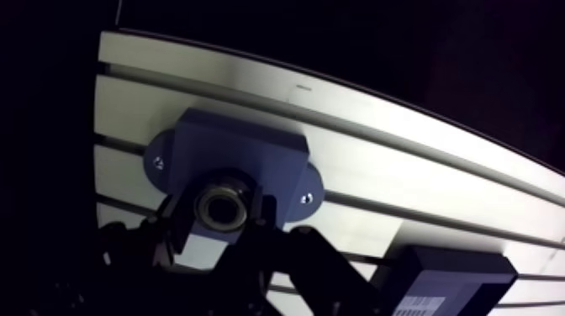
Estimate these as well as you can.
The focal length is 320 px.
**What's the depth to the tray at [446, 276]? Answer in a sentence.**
The distance from the camera to the tray at [446, 276] is 8.6 inches.

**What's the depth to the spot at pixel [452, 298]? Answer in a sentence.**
The distance from the camera to the spot at pixel [452, 298] is 10.6 inches.

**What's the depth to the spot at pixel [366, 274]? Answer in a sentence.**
The distance from the camera to the spot at pixel [366, 274] is 10.1 inches.

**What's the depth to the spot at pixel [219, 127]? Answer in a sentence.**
The distance from the camera to the spot at pixel [219, 127] is 6.8 inches.

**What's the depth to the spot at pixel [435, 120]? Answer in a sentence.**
The distance from the camera to the spot at pixel [435, 120] is 7.6 inches.

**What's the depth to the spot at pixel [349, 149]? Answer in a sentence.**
The distance from the camera to the spot at pixel [349, 149] is 8.0 inches.

